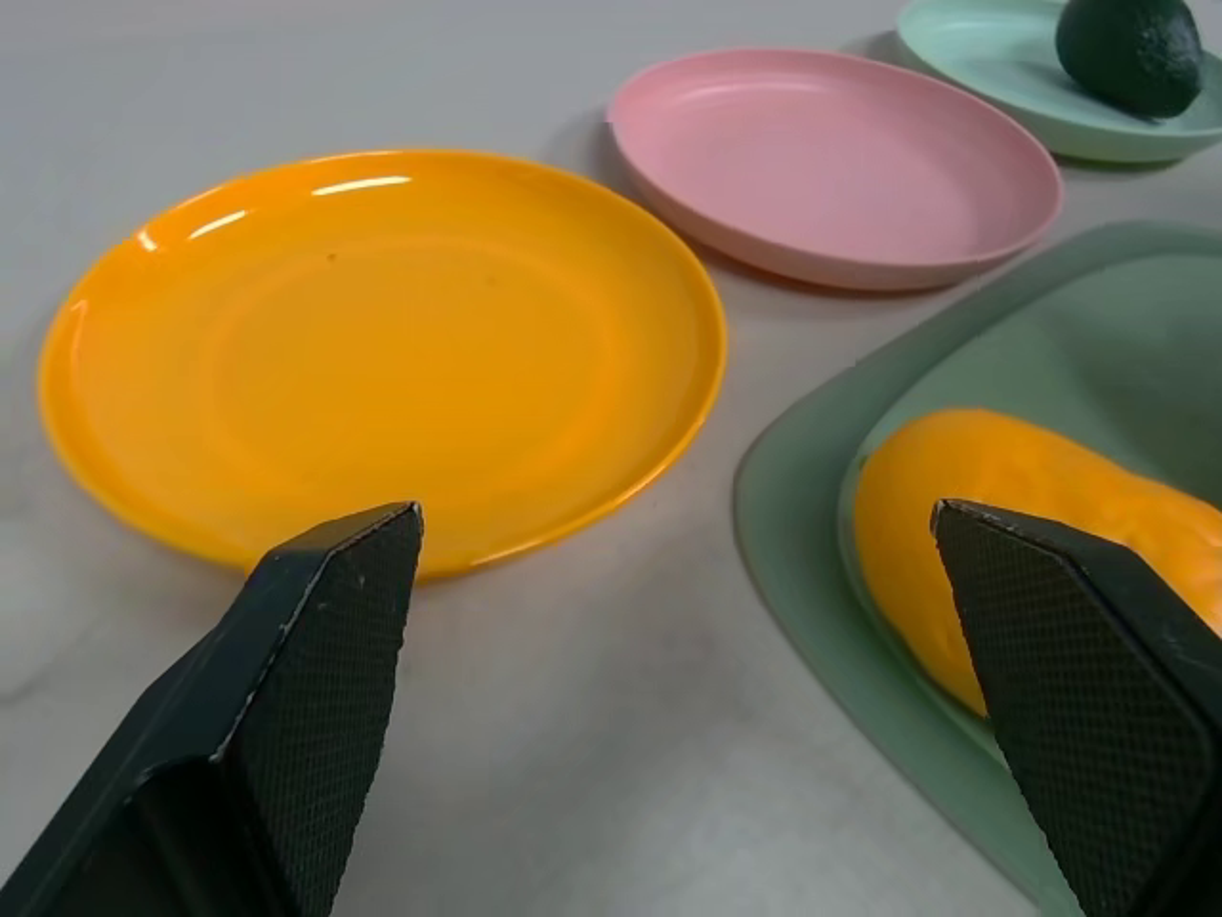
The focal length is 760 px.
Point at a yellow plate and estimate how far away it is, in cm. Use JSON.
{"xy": [472, 335], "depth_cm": 25.2}
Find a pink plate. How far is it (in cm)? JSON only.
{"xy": [837, 170], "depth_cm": 34.3}
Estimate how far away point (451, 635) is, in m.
0.18
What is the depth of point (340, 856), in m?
0.07
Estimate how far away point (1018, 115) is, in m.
0.36
